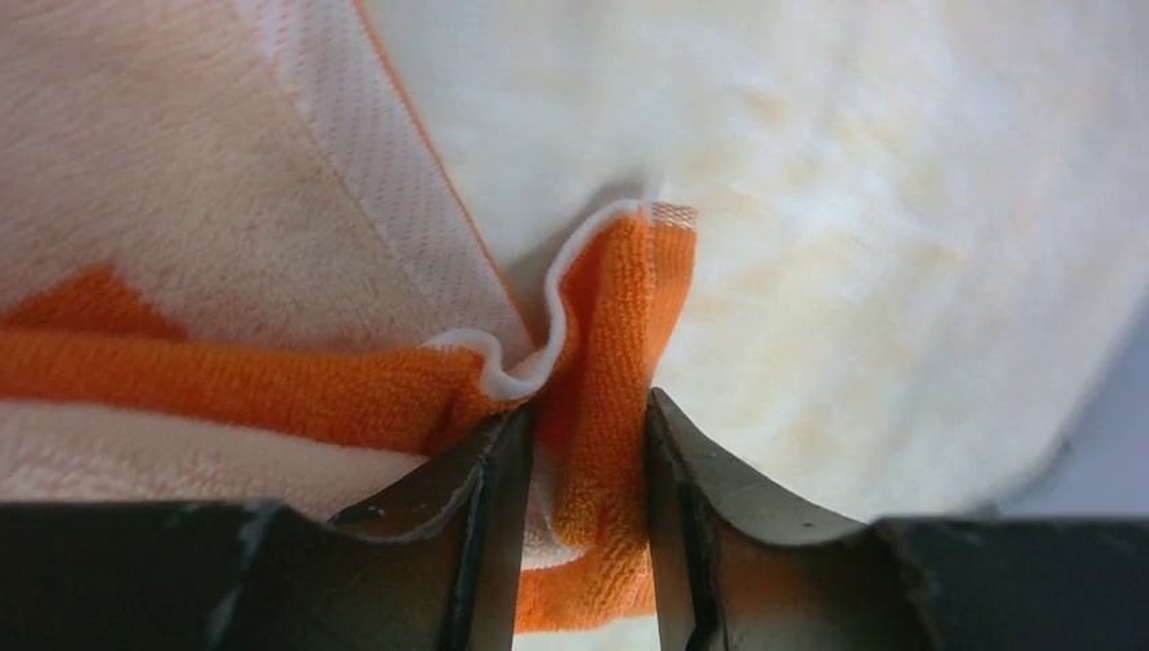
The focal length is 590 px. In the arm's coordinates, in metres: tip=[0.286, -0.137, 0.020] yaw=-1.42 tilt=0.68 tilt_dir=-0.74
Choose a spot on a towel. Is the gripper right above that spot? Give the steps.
Towel: at (268, 335)
Going straight down, the gripper lands at: (584, 401)
Error right in the image ~ -0.065 m
Error up in the image ~ 0.034 m
Image right, in the arm's axes = (cos(yaw), sin(yaw)) = (cos(-1.42), sin(-1.42)) = (0.150, -0.989)
Image up, in the arm's axes = (-sin(yaw), cos(yaw)) = (0.989, 0.150)
Move = error right * image right + error up * image up = -0.065 * (0.150, -0.989) + 0.034 * (0.989, 0.150) = (0.024, 0.069) m
Goal = tip + move = (0.286, -0.137) + (0.024, 0.069) = (0.310, -0.068) m
Distance to move = sqrt(0.024**2 + 0.069**2) = 0.073 m
Lined up (within 0.02 m)? 0.073 >= 0.02, so no
